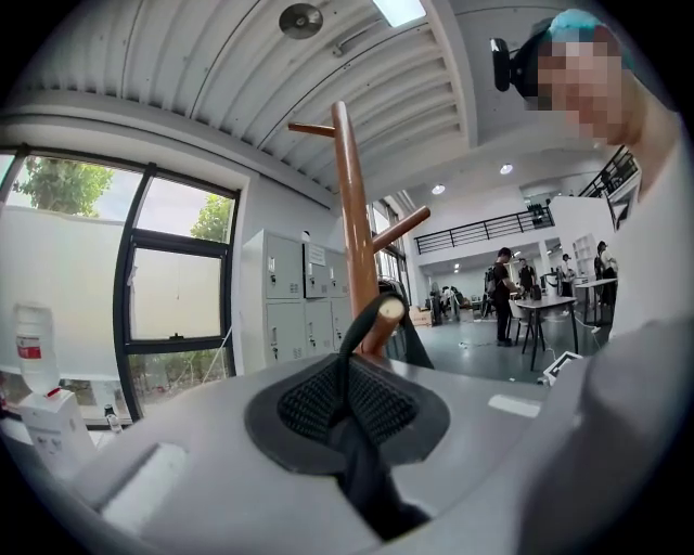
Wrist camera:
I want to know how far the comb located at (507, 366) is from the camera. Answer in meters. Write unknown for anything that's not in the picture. unknown
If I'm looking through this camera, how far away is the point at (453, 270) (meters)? 6.80 metres.
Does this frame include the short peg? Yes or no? Yes.
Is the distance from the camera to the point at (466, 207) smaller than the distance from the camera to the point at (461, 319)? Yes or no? No.
